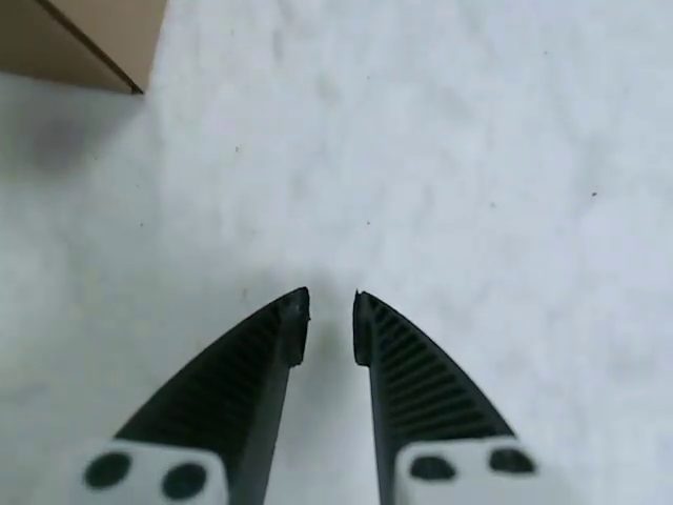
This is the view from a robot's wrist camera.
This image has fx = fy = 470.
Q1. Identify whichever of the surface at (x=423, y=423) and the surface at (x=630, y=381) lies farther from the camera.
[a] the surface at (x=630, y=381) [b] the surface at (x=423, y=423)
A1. a

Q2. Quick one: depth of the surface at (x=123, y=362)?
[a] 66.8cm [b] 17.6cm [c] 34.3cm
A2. b

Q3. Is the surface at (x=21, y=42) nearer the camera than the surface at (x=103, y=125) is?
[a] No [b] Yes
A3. b

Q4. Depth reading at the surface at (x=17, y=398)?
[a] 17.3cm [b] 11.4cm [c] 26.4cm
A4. a

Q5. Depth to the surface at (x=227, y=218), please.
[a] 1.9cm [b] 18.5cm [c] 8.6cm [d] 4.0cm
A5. b

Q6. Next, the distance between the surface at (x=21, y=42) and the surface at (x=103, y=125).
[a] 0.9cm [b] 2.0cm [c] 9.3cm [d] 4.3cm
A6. d

